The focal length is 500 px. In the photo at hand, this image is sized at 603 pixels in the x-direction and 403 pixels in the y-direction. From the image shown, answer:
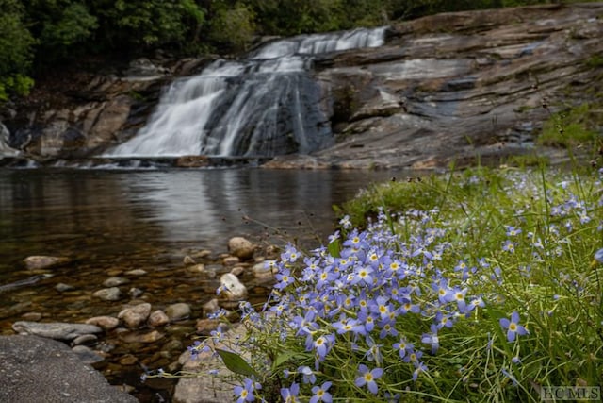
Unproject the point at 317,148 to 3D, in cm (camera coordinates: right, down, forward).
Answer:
(60, -202, 1898)

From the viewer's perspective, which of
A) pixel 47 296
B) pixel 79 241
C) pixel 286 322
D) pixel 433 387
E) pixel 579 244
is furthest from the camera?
pixel 79 241

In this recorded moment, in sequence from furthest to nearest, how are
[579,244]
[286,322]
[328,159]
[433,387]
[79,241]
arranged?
[328,159]
[79,241]
[579,244]
[286,322]
[433,387]

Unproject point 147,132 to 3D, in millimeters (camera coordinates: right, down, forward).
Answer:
(-6606, -2950, 21266)

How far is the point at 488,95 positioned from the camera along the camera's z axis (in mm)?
18547

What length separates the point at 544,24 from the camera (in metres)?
21.6

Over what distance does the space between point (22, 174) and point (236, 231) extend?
12.1 meters

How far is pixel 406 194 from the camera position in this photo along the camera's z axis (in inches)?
248

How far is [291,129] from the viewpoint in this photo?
1936 cm

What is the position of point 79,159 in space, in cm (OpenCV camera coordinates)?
(-849, -159, 1897)

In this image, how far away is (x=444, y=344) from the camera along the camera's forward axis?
1.54 m

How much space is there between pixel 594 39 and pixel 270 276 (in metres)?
19.8

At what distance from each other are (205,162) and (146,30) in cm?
1168

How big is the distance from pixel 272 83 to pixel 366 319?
20.1m

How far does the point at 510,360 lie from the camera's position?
1248 millimetres

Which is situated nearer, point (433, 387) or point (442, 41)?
point (433, 387)

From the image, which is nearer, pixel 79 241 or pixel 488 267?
pixel 488 267

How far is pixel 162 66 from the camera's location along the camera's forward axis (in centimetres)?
2634

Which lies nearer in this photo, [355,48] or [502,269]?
[502,269]

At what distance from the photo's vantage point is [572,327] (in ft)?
4.72

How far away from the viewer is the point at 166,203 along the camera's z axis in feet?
30.2

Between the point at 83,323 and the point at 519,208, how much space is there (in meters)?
3.42

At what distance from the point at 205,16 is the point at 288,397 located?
30922 mm
